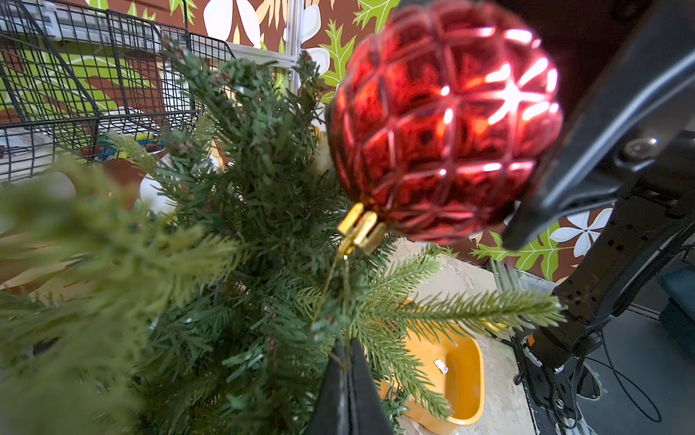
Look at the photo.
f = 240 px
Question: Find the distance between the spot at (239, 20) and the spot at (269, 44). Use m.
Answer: 0.113 m.

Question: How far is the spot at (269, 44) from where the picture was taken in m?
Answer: 0.629 m.

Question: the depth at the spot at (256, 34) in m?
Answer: 0.577 m.

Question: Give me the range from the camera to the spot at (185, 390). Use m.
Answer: 0.151 m.

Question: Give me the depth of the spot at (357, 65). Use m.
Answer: 0.054 m.

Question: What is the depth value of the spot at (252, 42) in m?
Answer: 0.575 m.

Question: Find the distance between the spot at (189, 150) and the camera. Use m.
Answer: 0.111 m.

